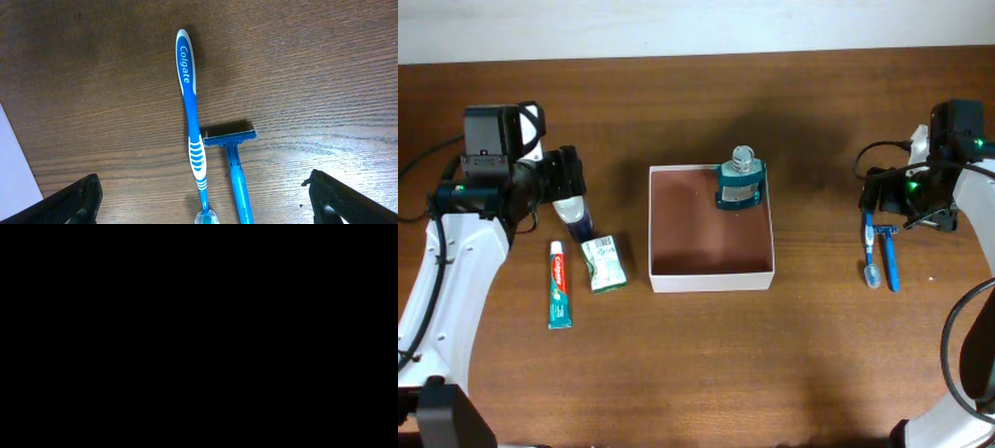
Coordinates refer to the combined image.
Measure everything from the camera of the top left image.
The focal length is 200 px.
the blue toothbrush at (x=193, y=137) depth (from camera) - 0.158 m
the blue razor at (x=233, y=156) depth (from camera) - 0.154 m
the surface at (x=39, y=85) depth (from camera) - 0.181 m
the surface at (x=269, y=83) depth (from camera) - 0.151 m
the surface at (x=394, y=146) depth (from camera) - 0.148 m
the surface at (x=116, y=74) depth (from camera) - 0.168 m
